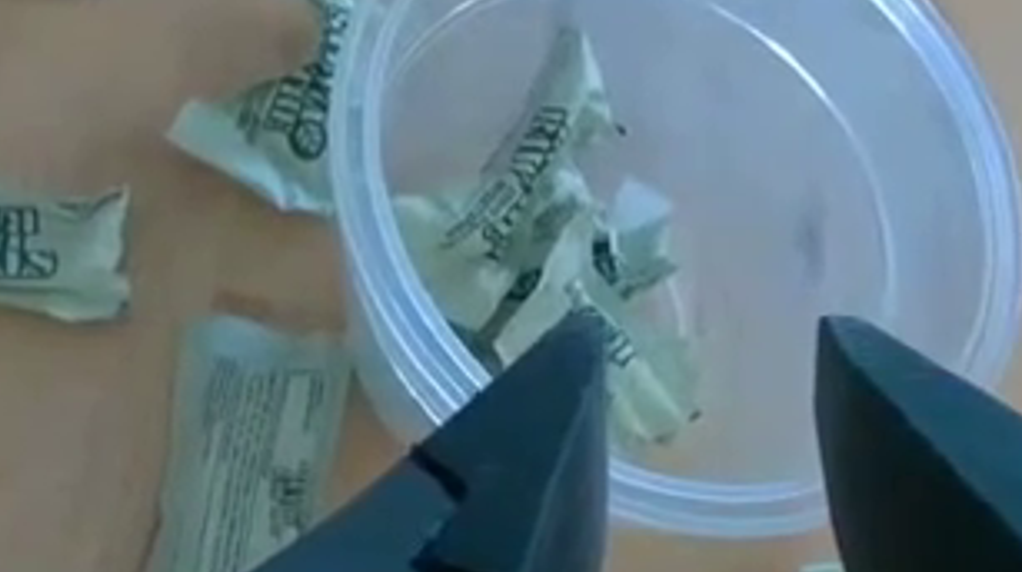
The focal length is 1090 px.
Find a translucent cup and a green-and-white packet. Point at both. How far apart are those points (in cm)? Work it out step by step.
Translucent cup: pixel (797, 98), depth: about 20.1 cm
Green-and-white packet: pixel (257, 380), depth: about 19.8 cm
Difference across the image: about 11.2 cm
Depth difference = 20.1 - 19.8 = 0.3 cm
Distance = sqrt(difference across the image^2 + depth difference^2) = sqrt(11.2^2 + 0.3^2) = 11.2 cm
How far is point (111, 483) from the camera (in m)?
0.185
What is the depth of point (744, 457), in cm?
22.8
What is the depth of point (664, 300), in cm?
22.7
